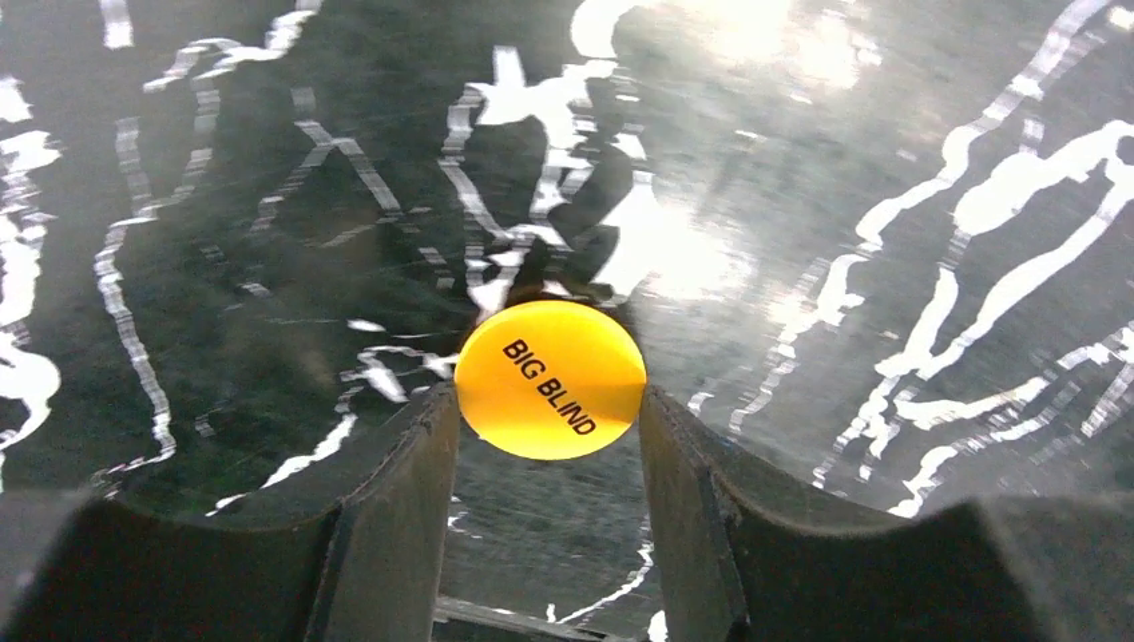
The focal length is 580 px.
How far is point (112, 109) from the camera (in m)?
0.109
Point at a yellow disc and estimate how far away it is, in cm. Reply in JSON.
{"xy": [548, 377], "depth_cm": 14.2}
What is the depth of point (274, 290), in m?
0.131
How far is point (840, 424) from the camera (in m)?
0.167
